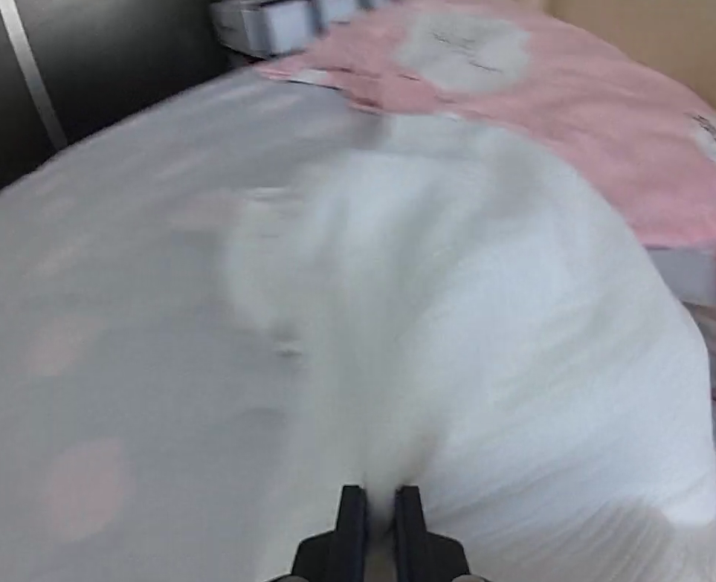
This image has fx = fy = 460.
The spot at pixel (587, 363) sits 13.5 centimeters from the camera.
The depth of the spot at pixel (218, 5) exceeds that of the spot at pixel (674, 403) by 101.7 centimeters.
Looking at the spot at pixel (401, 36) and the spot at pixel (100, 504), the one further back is the spot at pixel (401, 36).
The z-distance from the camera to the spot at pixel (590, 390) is 13.0 centimeters.
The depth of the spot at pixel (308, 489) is 21.2 centimeters.
